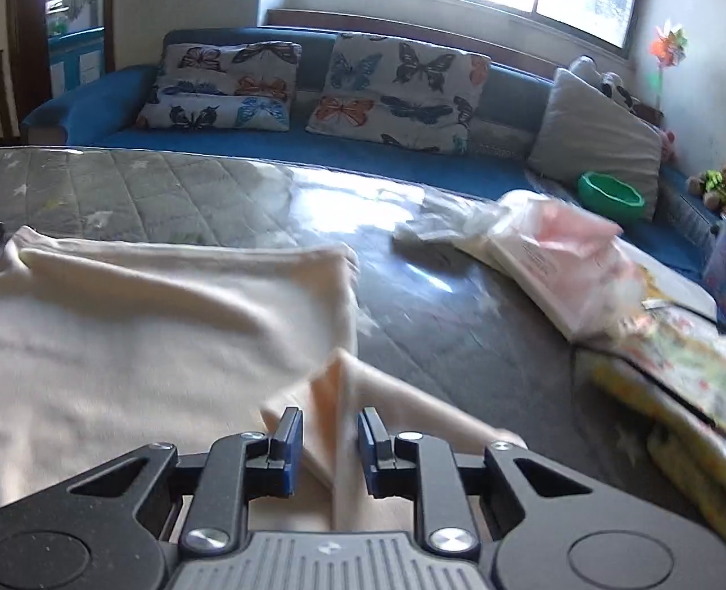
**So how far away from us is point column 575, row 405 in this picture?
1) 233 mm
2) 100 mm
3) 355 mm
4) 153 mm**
1)

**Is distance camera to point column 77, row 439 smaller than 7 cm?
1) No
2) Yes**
1)

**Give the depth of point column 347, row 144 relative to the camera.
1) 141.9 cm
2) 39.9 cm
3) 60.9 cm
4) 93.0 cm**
1)

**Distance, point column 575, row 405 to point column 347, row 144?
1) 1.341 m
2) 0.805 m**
1)

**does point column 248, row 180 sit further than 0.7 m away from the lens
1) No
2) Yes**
1)

